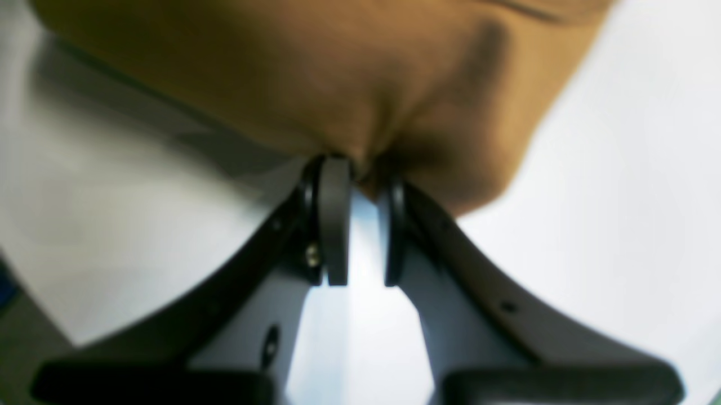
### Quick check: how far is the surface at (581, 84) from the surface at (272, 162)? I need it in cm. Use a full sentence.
The distance of the surface at (581, 84) from the surface at (272, 162) is about 16.3 cm.

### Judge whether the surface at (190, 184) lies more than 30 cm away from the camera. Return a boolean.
False

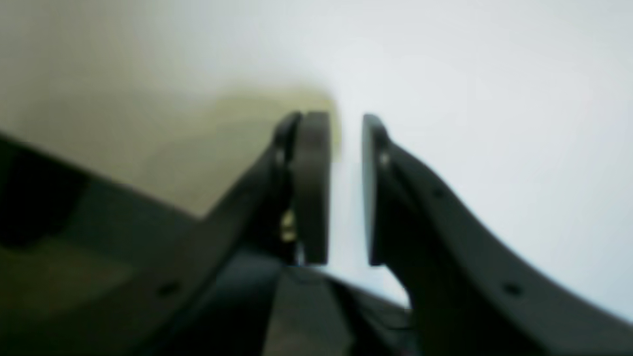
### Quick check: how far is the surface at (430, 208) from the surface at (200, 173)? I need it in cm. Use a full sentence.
The distance of the surface at (430, 208) from the surface at (200, 173) is about 9.0 cm.

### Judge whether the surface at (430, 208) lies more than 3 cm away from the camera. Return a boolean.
True

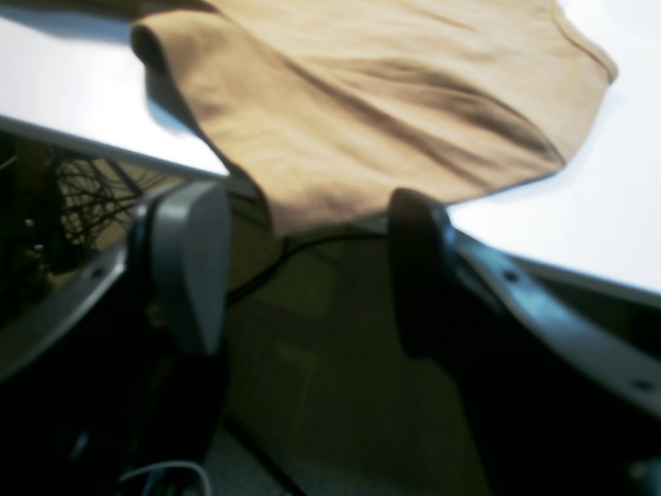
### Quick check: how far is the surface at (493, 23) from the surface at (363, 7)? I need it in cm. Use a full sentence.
The distance of the surface at (493, 23) from the surface at (363, 7) is about 8.2 cm.

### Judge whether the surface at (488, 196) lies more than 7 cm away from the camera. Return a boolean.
True

